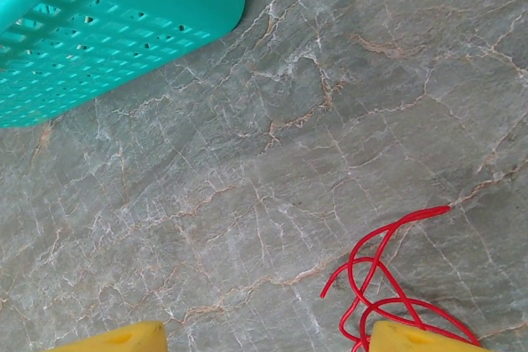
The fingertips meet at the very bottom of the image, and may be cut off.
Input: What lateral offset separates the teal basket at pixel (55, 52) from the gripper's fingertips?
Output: left by 8.4 cm
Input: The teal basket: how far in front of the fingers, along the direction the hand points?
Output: about 8.1 cm
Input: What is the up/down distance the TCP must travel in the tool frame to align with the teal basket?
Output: up by 6.8 cm
